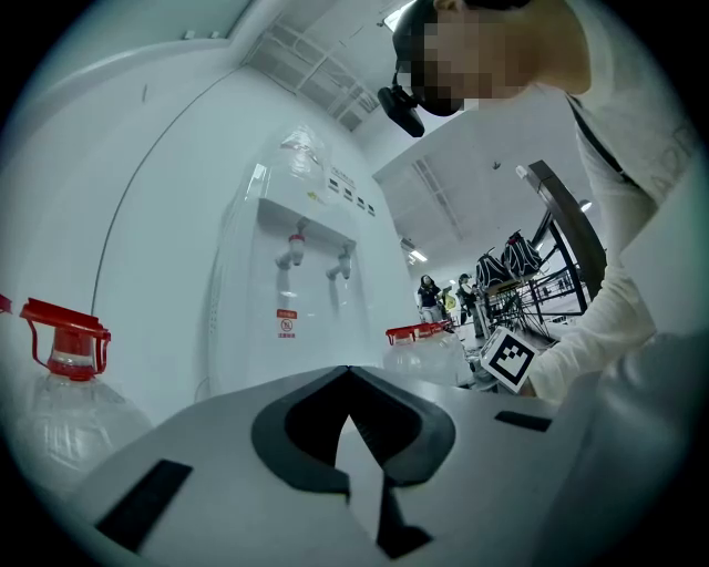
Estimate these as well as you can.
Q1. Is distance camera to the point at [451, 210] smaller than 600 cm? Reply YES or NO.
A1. YES

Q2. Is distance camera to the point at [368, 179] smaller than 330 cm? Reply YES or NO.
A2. YES

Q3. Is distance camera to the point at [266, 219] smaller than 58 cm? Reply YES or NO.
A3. YES

